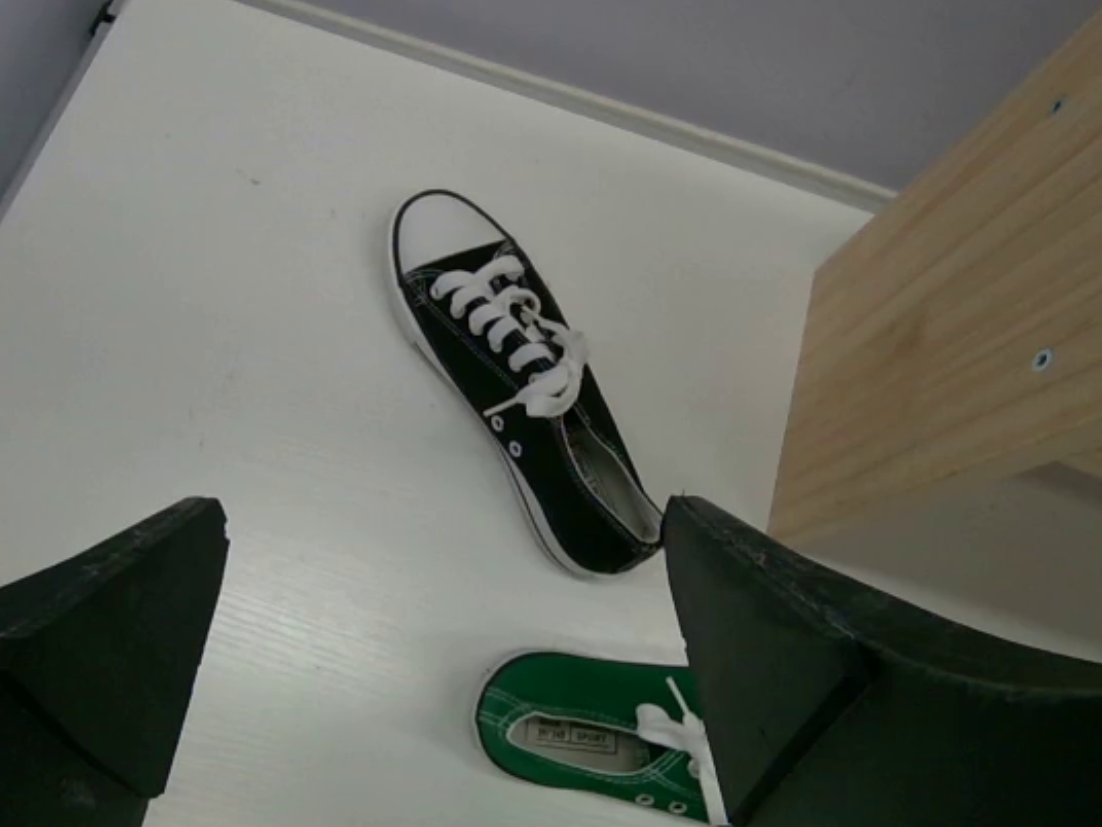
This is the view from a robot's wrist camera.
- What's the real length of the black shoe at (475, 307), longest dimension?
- The overall length of the black shoe at (475, 307) works out to 243 mm.
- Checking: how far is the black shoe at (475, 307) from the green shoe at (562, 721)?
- The black shoe at (475, 307) and the green shoe at (562, 721) are 214 mm apart.
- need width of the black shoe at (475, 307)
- The real-world width of the black shoe at (475, 307) is close to 71 mm.
